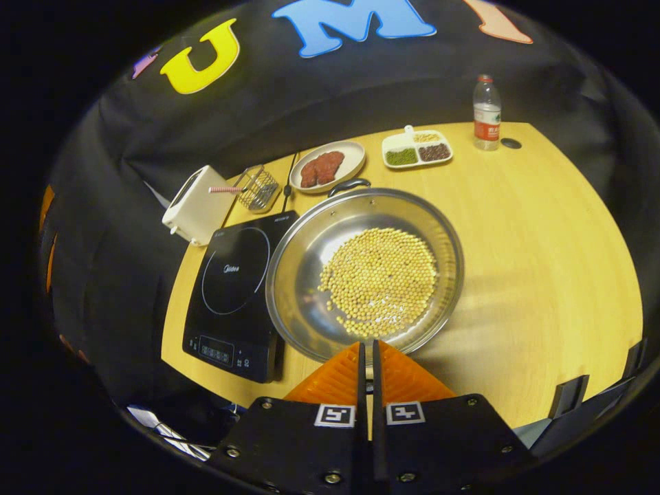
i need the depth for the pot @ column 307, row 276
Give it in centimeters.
That's 32.0 cm.
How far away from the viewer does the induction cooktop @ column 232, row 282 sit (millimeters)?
It's about 385 mm away.
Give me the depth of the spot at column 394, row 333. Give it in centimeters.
The camera is 22.9 cm from the spot at column 394, row 333.
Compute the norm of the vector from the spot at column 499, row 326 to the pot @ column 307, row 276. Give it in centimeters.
Around 28.8 cm.
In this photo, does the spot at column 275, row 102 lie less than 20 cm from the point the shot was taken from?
No.
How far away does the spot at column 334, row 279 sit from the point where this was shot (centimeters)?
30.8 cm, roughly.
